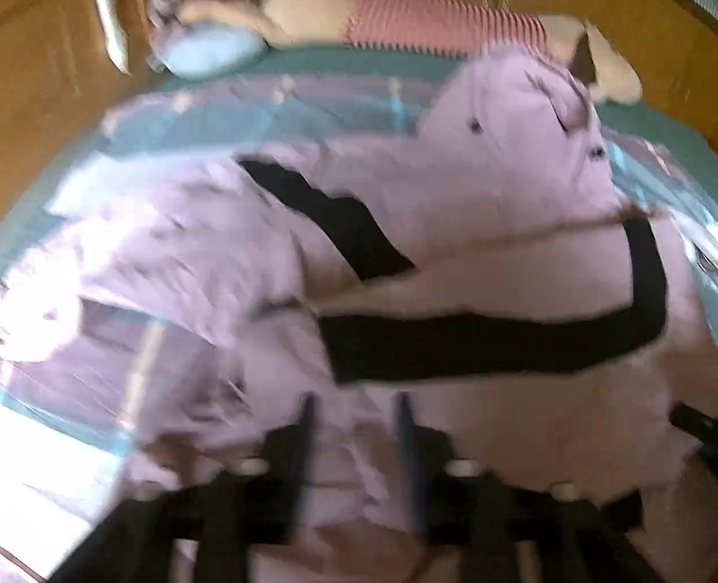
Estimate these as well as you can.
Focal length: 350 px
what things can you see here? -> i can see a pale pinkish-purple hooded jacket with black bands, a checked blue and purple cover, a long soft toy with a red striped middle, and dark gripper fingers.
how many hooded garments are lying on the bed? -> there's just one hooded garment.
Identify the one closer to the camera: the surface at (132, 400) or the surface at (134, 128). -> The surface at (132, 400).
Which is the far one, the spot at (211, 55) or the large lilac jacket at (497, 218)? -> The spot at (211, 55).
Which of the two, the surface at (290, 123) or the surface at (621, 234), is further from the camera? -> The surface at (290, 123).
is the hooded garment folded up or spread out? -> mostly spread out
Which sits closer to the camera, the surface at (601, 170) or the long plush toy at (411, 24), in this frame? -> The surface at (601, 170).
